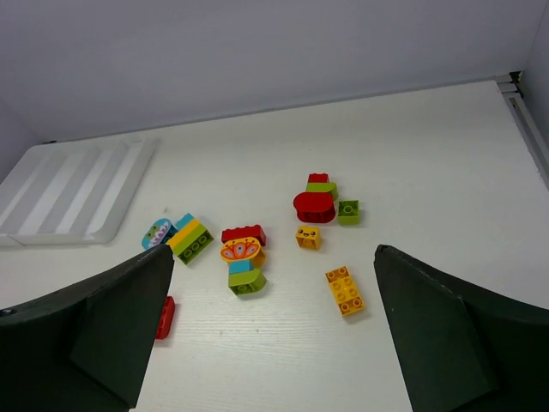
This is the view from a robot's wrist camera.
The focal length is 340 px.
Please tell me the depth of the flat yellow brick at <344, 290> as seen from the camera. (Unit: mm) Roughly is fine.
~436 millimeters

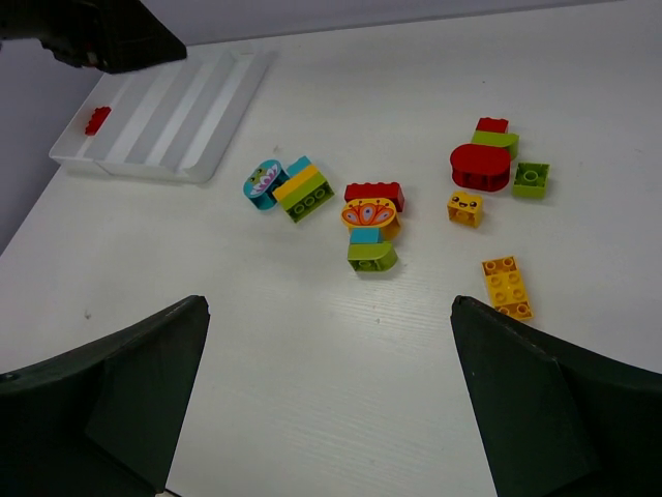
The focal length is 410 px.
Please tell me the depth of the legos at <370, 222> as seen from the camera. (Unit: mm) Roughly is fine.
~444 millimeters

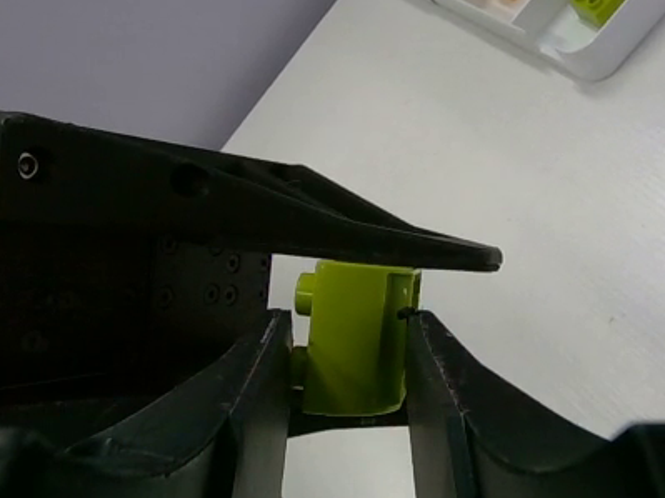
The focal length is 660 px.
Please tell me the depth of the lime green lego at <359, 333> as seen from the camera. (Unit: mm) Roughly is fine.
~137 millimeters

